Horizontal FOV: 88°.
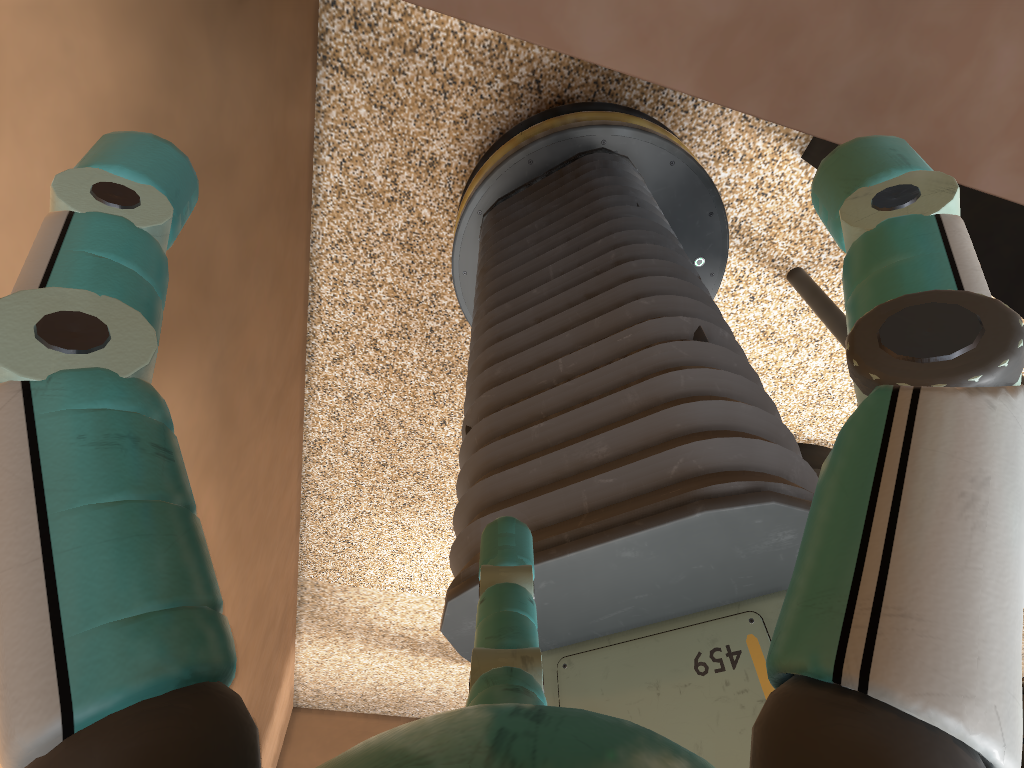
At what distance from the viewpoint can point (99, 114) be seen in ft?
1.503

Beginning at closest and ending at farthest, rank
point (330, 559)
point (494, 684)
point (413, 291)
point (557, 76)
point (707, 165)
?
point (494, 684) → point (557, 76) → point (707, 165) → point (413, 291) → point (330, 559)

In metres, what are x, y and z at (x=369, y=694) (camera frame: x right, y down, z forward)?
(-0.816, 1.778, 3.023)

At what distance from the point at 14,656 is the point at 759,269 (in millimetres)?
1472

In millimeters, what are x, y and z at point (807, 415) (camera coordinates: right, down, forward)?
(921, 98, 1645)

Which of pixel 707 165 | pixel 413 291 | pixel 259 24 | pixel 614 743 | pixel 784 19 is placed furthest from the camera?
pixel 413 291

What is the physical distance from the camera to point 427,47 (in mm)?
1015

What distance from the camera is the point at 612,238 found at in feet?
2.104

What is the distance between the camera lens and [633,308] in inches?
20.50

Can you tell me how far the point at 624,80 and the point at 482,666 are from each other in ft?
3.830

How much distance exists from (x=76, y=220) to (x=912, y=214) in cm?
12.8

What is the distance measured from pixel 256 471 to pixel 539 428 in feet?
3.220

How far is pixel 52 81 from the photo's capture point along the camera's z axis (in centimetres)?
40.0

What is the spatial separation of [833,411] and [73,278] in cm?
188.9

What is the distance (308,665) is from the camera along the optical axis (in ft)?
9.092

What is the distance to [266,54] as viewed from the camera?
78.3 centimetres

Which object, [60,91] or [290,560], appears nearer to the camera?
[60,91]

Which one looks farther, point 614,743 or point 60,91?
point 60,91

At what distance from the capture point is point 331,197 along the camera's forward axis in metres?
1.199

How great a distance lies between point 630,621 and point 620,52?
15.96 inches

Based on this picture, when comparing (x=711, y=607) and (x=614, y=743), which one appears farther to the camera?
(x=711, y=607)

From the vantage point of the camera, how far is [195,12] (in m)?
0.573

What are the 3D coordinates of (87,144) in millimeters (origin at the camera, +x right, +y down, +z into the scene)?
(-363, -205, 451)
